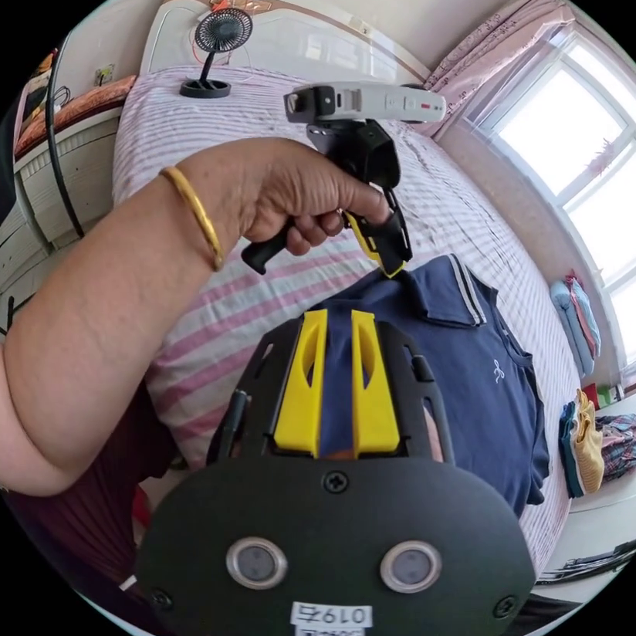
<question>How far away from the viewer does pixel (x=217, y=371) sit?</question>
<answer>8.6 in</answer>
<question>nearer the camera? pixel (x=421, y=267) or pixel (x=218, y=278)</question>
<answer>Pixel (x=218, y=278)</answer>
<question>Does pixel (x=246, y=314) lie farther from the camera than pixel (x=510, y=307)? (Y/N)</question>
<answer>N</answer>
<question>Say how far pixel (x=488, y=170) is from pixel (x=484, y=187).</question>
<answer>8.8 in</answer>
